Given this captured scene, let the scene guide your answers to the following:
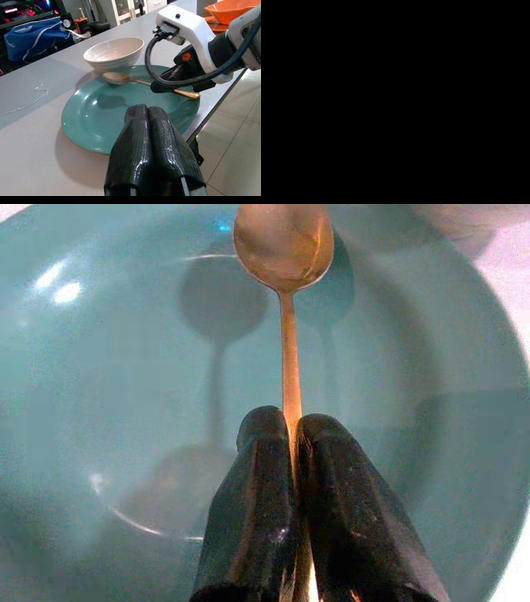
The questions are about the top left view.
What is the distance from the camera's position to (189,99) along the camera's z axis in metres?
0.261

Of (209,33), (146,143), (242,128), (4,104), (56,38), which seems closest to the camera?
(146,143)

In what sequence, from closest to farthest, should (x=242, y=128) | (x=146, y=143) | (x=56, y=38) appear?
(x=146, y=143), (x=56, y=38), (x=242, y=128)

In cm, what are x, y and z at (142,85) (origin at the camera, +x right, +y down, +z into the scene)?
(2.1, -2.4, 33.5)

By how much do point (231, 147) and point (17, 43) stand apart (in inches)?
45.29

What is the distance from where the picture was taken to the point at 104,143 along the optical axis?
0.222 m

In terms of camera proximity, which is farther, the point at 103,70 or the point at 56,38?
the point at 56,38

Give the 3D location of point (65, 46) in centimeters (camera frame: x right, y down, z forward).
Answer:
(-33.4, -25.4, 82.4)

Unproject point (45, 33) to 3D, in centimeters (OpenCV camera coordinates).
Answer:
(-38.2, -28.3, 72.7)

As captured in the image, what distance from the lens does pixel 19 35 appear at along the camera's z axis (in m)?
0.705

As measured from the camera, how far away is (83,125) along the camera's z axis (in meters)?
0.259

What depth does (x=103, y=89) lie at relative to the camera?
340 mm

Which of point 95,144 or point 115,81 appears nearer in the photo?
point 95,144

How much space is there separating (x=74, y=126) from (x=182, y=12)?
208mm

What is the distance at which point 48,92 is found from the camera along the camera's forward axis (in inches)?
16.40

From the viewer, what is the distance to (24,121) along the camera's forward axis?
334 mm

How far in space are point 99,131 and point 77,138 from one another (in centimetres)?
3.8

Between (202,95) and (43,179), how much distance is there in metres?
0.270

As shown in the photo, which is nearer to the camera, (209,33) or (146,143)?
(146,143)

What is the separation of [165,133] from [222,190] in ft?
2.938

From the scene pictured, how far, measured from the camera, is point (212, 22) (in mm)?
570

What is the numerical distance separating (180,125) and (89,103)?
0.564 feet

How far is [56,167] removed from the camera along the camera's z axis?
22.6cm
